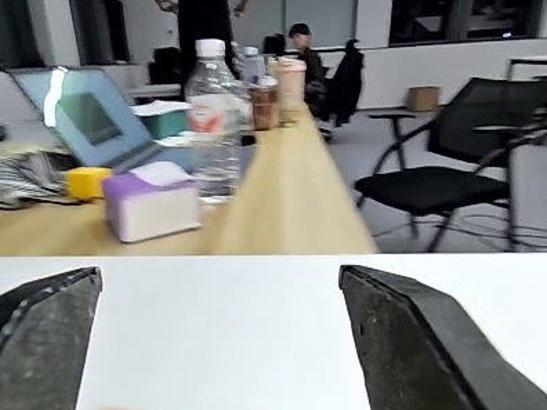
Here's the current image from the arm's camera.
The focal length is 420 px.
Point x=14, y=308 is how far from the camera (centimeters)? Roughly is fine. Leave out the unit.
6
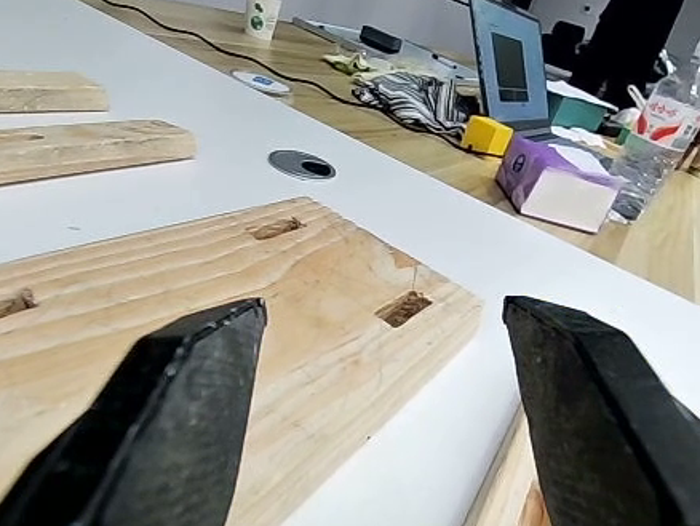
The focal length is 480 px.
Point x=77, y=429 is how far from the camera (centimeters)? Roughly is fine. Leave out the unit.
6
